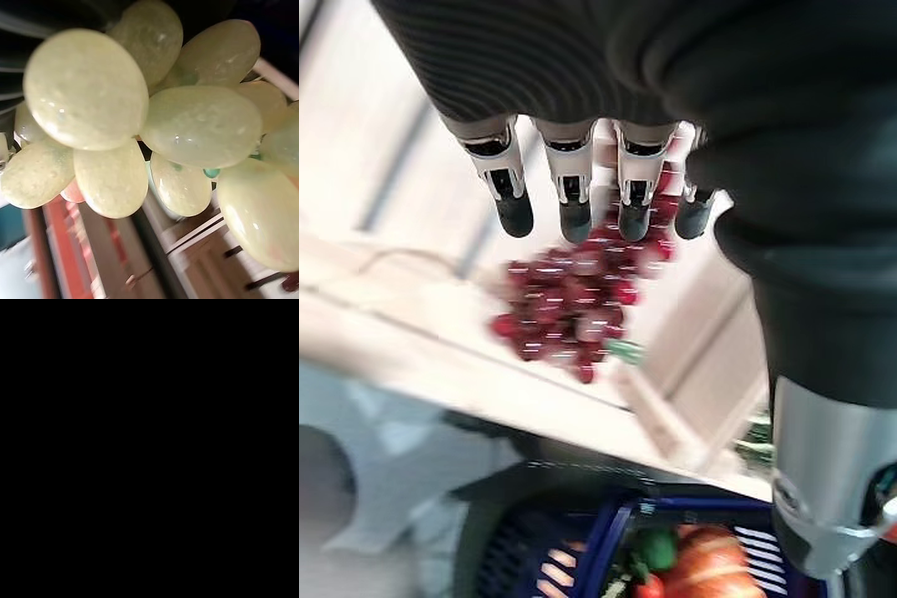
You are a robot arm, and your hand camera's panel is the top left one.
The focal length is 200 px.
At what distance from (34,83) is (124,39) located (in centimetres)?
3.2

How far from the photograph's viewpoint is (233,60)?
7.9 centimetres

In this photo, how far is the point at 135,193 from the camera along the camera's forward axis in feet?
0.245

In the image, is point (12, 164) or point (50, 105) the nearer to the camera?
point (50, 105)

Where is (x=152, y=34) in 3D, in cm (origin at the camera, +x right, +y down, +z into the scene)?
(0.1, -3.8, 6.7)

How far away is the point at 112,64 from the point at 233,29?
54 millimetres

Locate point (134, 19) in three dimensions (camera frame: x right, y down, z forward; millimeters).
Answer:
(-5, -40, 64)

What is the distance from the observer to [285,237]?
0.065 meters

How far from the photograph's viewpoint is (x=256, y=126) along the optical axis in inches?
2.54

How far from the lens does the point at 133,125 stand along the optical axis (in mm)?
61

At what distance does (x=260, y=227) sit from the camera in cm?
6.7

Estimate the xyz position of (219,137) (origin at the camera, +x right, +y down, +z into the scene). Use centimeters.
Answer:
(2.1, -0.3, 6.4)

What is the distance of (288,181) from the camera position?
0.074 meters

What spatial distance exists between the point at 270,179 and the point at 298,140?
15mm

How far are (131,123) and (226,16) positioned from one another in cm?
6.1

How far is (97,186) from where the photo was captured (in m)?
0.069

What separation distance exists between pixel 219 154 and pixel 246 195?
0.72 inches

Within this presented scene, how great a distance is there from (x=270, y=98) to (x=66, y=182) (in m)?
0.086

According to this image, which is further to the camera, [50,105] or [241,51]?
[241,51]

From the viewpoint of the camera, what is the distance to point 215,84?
8.0cm
